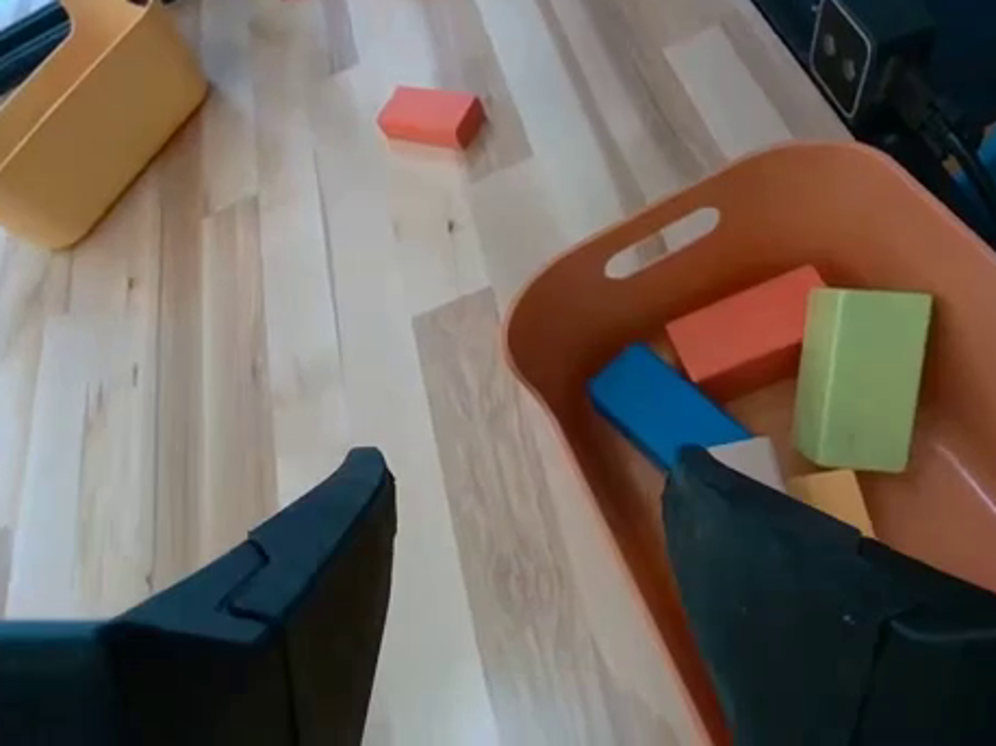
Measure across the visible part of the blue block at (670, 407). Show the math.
Physical size ≈ 3.2 cm
Edge pixels: (635, 446), (692, 384)
Size in the image = √((692 − 635)² + (446 − 384)²) = 84 px
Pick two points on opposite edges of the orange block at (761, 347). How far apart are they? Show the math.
Physical size ≈ 3.6 cm
Edge pixels: (739, 294), (774, 378)
Size in the image = √((774 − 739)² + (378 − 294)²) = 91 px
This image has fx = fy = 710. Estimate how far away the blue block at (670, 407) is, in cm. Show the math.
Depth = focal length × physical size / size in the image = 710 × 3.2 / 84 = 27.0 cm
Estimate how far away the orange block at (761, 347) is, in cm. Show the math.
Depth = focal length × physical size / size in the image = 710 × 3.6 / 91 = 28.1 cm
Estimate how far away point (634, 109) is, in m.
0.383
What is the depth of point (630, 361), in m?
0.281
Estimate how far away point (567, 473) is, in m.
0.305
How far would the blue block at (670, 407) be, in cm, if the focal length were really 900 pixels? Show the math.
Depth = focal length × physical size / size in the image = 900 × 3.2 / 84 = 34.3 cm
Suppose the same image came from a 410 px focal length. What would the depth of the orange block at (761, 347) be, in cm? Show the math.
Depth = focal length × physical size / size in the image = 410 × 3.6 / 91 = 16.2 cm
